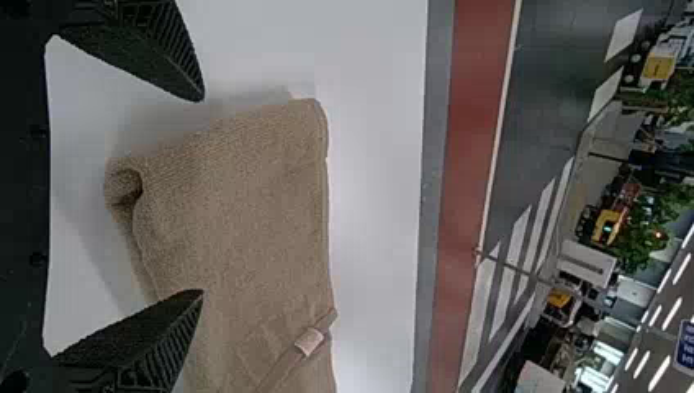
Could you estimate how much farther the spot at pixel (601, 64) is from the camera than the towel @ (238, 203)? 4.71 m
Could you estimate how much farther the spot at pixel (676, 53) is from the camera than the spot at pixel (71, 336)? 6.22 m
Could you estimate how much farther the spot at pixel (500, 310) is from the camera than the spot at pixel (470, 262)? 1.55 m
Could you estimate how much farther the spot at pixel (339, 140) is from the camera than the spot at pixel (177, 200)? 0.14 m
